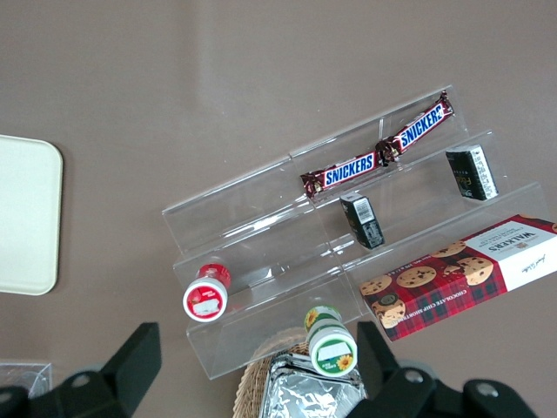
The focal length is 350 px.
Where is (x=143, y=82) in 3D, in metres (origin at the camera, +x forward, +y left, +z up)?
(0.545, 0.221, 0.195)

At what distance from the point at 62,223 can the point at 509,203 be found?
69.5cm

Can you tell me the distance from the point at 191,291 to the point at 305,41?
416 millimetres

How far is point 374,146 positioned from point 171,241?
37.1 cm

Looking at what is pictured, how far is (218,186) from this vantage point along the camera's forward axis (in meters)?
0.568

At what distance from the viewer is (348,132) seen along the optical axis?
1.876ft

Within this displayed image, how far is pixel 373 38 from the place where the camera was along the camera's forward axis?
55.6 cm

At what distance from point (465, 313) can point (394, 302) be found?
0.329m

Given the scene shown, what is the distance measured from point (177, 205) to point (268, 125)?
19.9 centimetres

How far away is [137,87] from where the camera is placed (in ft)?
1.788

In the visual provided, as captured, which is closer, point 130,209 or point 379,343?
point 379,343

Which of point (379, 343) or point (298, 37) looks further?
point (298, 37)

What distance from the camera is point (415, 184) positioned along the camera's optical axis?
59.4 cm

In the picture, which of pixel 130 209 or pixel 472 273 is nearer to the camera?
pixel 472 273

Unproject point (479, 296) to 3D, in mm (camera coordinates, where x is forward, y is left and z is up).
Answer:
(377, -212, -98)

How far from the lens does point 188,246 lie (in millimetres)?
577

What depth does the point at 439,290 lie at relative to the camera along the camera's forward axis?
1.210ft

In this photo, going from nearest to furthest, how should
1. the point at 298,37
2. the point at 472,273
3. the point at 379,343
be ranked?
the point at 379,343, the point at 472,273, the point at 298,37

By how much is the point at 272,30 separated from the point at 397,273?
410mm

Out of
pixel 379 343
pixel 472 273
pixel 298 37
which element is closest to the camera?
pixel 379 343

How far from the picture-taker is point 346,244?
23.31 inches

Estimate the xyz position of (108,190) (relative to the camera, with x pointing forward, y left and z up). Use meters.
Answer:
(0.561, 0.284, 0.026)

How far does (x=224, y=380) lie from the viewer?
2.022ft
